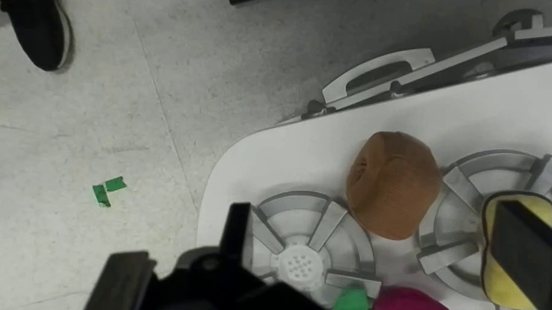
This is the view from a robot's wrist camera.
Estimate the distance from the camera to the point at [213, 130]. It's about 87.9 cm away.
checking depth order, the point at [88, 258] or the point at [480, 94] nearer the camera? The point at [480, 94], it seems.
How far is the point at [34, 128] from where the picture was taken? 93.6 cm or so.
